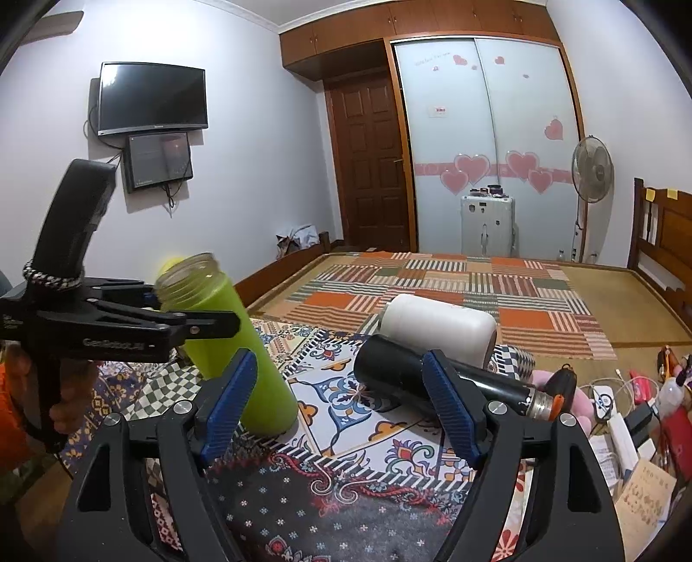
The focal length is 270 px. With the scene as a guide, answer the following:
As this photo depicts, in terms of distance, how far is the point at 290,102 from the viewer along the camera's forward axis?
2.10 meters

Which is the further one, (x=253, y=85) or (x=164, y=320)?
(x=253, y=85)

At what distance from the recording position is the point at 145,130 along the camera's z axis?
35.79 inches

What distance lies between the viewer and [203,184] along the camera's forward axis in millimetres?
1413

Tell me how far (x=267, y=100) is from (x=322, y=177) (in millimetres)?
1123

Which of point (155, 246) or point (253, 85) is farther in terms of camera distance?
point (253, 85)

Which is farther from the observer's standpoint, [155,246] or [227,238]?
[227,238]

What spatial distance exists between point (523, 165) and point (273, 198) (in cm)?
202.1

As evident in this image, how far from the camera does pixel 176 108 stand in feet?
3.37

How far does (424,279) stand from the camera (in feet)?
3.50

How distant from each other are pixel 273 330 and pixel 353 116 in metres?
2.79

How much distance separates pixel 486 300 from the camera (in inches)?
32.39

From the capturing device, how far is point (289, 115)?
6.961 ft

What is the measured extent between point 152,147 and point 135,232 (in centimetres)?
44.6

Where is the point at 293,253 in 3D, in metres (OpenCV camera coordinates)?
(-0.221, -0.165, 1.297)

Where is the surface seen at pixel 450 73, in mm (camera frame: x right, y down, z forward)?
(875, -1671, 1460)

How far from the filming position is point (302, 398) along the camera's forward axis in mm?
300
